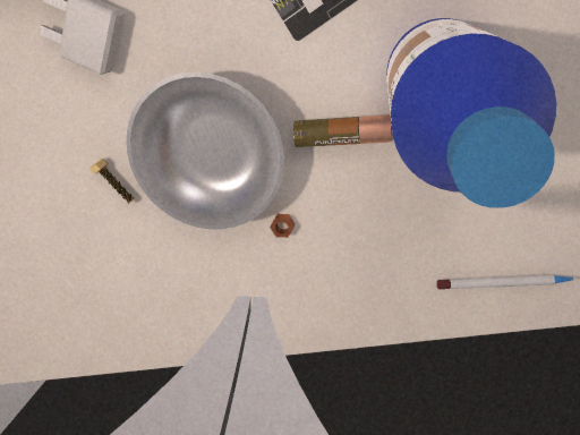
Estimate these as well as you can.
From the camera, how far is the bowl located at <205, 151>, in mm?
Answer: 359 mm
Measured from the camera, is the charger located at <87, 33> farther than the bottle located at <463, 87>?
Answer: yes
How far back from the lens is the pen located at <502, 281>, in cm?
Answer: 36.2 cm
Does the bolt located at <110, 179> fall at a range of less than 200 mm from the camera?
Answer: no
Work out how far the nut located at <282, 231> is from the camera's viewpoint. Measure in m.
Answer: 0.377 m
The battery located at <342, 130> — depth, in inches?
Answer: 12.7 in
